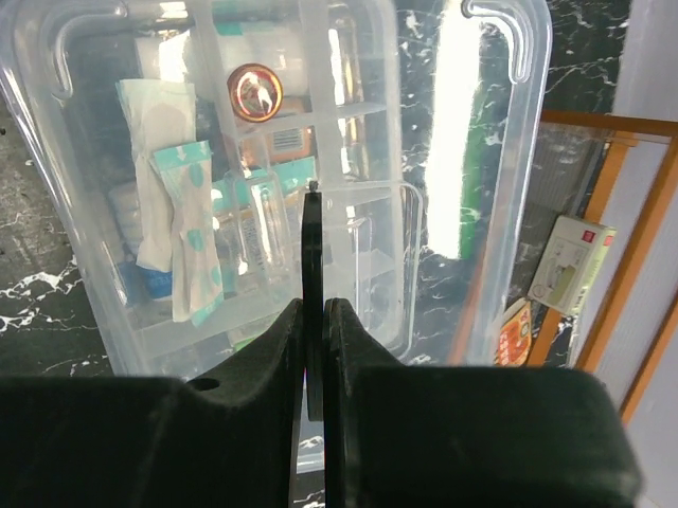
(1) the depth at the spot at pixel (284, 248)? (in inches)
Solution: 8.1 in.
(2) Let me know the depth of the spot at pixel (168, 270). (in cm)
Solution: 20.1 cm.
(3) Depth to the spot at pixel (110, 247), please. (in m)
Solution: 0.178 m.
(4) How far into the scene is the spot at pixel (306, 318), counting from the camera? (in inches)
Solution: 4.7 in.
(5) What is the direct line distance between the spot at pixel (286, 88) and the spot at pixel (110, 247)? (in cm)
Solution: 10.3 cm.
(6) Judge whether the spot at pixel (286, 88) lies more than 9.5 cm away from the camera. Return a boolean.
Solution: True
